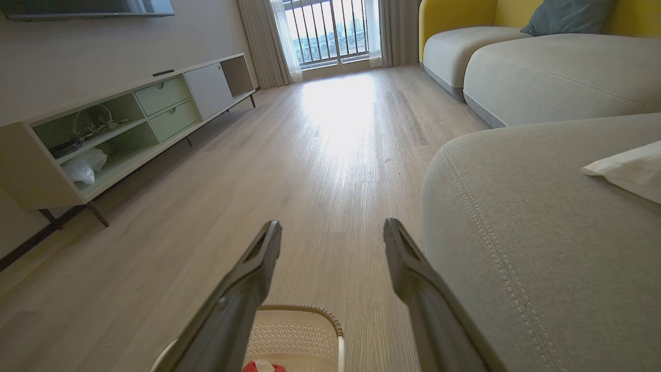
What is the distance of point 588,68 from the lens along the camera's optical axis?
66.4 cm

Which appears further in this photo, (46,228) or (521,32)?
(521,32)

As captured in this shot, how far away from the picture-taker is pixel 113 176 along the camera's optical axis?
3.857 feet

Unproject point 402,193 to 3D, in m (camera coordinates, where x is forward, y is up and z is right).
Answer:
(0.941, -0.026, 0.270)

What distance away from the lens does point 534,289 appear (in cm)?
21.4

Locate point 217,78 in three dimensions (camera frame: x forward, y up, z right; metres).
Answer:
(1.973, 0.837, -0.863)

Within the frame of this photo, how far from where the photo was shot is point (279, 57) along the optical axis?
134.19 inches

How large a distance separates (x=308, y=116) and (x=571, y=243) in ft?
6.370

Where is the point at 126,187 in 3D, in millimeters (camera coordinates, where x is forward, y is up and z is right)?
(1516, -3, -1213)

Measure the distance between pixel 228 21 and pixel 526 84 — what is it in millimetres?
3165

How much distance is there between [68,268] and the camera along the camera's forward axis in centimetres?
94.6

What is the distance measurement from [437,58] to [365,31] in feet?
5.770

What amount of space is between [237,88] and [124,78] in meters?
0.904

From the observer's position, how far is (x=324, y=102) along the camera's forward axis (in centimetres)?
232.2

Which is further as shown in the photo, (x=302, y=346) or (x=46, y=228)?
(x=46, y=228)

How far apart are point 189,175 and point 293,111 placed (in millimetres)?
1119

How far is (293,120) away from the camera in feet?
6.584

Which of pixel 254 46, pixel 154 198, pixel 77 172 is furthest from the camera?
pixel 254 46

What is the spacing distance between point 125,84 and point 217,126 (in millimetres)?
760

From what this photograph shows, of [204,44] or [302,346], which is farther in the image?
[204,44]

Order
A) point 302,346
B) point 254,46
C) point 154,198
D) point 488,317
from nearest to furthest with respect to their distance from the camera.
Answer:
point 488,317
point 302,346
point 154,198
point 254,46

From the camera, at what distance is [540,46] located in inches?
38.09

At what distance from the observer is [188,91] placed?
5.449 ft
